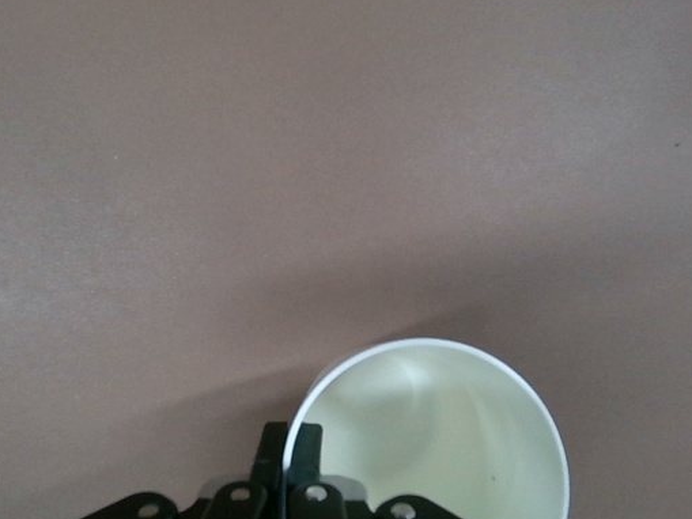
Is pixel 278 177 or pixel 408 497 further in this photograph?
pixel 278 177

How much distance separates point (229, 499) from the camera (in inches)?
4.50

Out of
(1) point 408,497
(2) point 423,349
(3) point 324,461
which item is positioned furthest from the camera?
(3) point 324,461

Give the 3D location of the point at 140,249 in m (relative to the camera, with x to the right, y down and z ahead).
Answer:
(-0.094, -0.005, 0.236)

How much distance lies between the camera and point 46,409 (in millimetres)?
226

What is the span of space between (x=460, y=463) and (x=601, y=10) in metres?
0.240

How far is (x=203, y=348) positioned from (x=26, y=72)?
148mm

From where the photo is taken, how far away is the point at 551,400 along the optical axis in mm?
266

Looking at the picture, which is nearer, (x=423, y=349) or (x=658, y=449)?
(x=423, y=349)

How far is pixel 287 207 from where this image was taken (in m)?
0.248

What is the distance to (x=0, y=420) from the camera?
0.731ft

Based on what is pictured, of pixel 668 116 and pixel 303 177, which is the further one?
pixel 668 116

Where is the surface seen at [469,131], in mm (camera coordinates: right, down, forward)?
(61, -63, 265)

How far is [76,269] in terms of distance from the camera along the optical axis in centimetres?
23.1

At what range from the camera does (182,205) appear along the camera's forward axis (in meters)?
0.240

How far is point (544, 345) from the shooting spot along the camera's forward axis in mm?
267

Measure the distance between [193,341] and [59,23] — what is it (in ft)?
0.516

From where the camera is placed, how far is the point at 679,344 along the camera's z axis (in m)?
0.279

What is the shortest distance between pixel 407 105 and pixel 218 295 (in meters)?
0.129

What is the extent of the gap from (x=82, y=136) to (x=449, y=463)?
0.211 meters

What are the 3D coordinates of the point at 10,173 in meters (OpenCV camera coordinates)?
(-0.150, -0.039, 0.229)

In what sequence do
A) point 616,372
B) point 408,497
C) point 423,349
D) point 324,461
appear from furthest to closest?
point 616,372
point 324,461
point 423,349
point 408,497

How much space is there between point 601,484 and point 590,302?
9.3 centimetres
